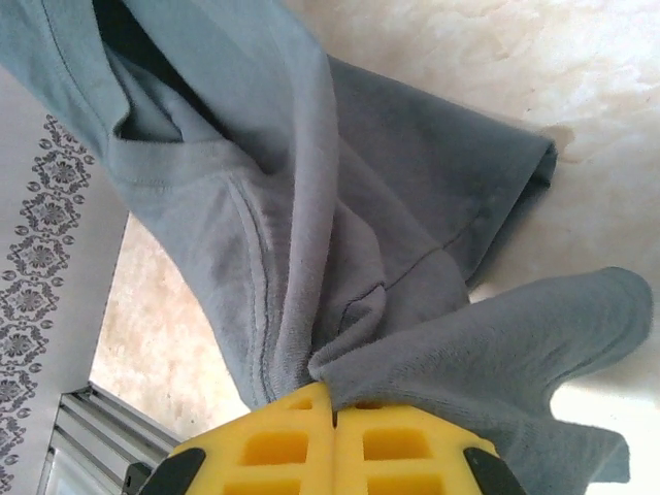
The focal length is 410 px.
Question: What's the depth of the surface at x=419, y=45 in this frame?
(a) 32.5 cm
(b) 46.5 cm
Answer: a

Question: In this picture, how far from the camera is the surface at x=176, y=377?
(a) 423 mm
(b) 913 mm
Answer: a

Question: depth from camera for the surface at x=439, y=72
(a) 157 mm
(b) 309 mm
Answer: b

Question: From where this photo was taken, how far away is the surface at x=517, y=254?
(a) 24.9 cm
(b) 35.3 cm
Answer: a

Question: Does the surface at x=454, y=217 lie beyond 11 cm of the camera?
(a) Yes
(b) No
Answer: a

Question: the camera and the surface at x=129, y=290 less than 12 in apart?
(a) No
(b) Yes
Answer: a

